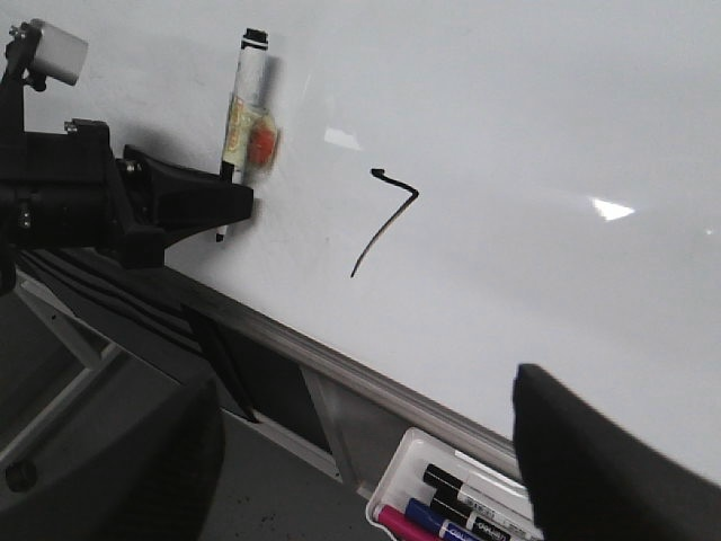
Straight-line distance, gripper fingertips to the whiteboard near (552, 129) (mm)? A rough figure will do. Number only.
202
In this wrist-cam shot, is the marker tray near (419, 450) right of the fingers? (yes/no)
Yes.
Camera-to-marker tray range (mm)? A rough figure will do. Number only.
461
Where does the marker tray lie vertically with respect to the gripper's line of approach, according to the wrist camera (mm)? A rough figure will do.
down by 240
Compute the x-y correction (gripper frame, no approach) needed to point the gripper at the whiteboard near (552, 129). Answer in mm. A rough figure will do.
right by 94; up by 35
